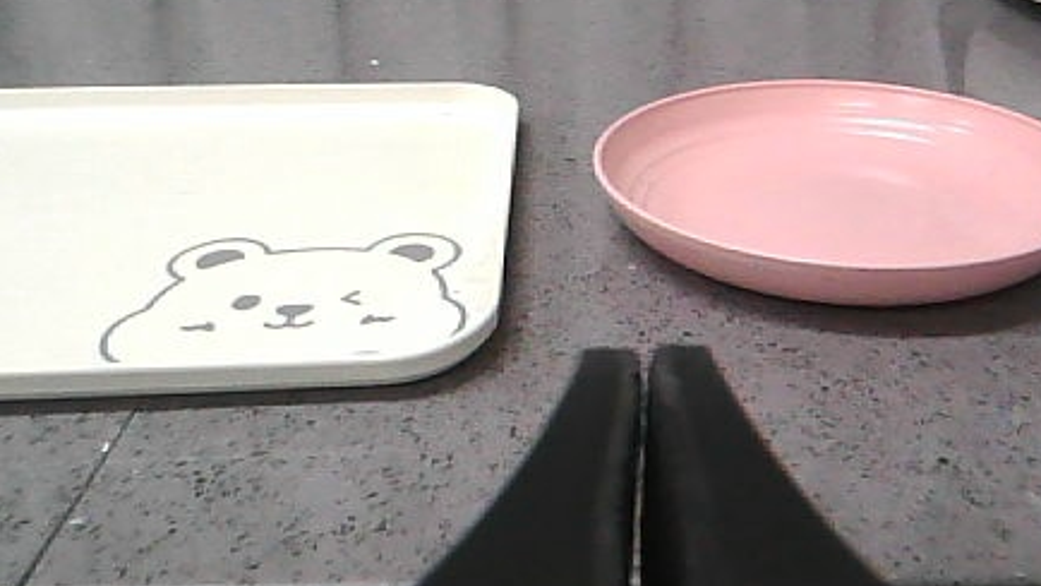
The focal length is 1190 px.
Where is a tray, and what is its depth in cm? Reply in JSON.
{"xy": [97, 241], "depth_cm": 45.0}
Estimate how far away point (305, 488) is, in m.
0.320
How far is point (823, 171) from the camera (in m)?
0.513
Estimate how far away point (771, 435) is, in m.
0.342
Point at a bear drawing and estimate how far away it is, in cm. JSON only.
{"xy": [245, 301], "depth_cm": 40.7}
